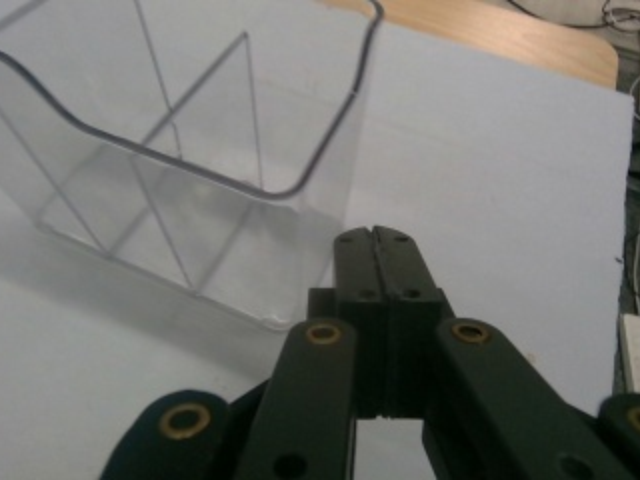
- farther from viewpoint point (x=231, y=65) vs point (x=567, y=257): point (x=231, y=65)
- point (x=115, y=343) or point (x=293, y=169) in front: point (x=115, y=343)
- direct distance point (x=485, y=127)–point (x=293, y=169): 0.109m
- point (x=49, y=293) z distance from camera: 0.176m
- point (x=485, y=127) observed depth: 0.236m
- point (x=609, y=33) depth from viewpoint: 1.407m
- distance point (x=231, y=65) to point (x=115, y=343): 0.170m
